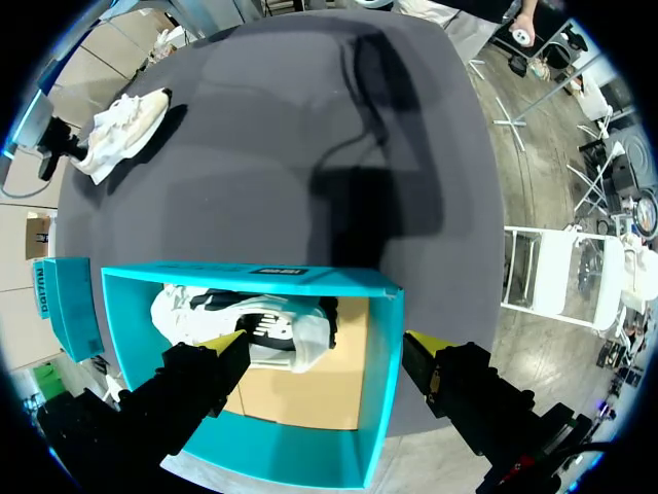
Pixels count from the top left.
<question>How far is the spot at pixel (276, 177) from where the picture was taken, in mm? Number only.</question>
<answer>298</answer>
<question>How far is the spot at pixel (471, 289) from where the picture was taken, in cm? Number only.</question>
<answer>28.2</answer>
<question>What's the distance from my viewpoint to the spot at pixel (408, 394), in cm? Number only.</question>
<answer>28.7</answer>
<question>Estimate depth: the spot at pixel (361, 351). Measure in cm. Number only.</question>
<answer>28.9</answer>
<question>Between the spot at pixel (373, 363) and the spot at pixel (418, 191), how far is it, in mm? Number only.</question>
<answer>238</answer>
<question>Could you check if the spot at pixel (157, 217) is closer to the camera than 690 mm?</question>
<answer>yes</answer>
